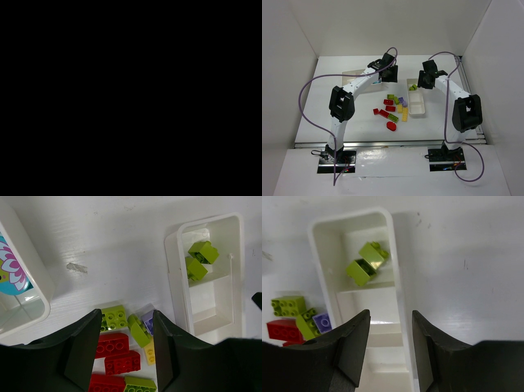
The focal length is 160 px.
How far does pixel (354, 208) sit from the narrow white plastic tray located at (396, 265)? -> Approx. 0.116 m.
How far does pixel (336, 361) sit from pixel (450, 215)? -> Approx. 0.214 m.
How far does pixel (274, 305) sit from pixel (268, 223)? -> Approx. 0.132 m.
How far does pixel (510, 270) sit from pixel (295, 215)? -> Approx. 0.320 m.
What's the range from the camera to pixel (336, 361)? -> Approx. 0.069 m.
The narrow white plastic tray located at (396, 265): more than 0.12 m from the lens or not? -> Yes.
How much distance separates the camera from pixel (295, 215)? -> Approx. 0.238 m.
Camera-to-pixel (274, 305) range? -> Approx. 0.267 m.
